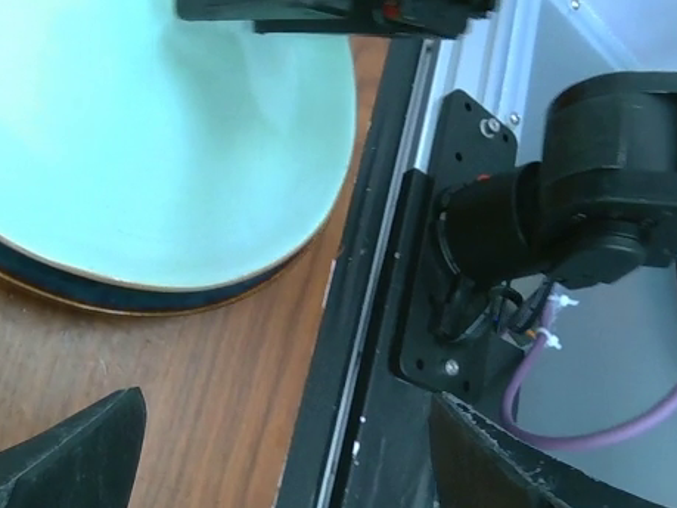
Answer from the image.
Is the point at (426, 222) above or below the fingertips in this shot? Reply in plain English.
The point at (426, 222) appears above the fingertips in the shot.
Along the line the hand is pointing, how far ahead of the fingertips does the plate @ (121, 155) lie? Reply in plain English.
I'd say 107 millimeters.
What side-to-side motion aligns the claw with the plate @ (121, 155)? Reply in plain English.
That's 65 millimeters to the left.
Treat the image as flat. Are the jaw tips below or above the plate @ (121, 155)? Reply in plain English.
In the image, the jaw tips are below the plate @ (121, 155).
